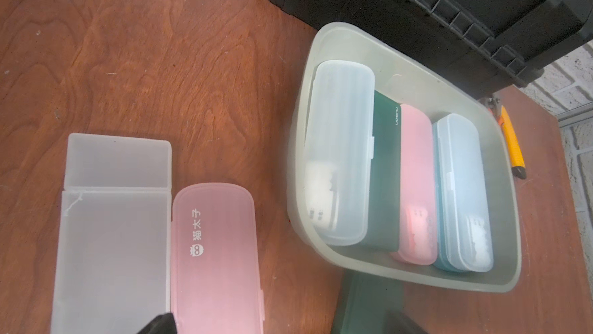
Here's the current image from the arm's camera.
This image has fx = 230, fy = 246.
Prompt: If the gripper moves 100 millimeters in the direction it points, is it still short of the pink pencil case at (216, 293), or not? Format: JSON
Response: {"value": false}

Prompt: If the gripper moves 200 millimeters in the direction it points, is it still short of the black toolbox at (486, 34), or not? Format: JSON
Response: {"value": true}

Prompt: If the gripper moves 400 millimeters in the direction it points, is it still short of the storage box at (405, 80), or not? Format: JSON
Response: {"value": false}

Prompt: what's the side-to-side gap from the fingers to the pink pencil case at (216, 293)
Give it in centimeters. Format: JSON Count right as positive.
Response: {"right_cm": -5.7}

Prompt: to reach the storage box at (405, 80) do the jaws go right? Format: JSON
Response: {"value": true}

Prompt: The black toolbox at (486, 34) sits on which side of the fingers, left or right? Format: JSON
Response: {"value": "right"}

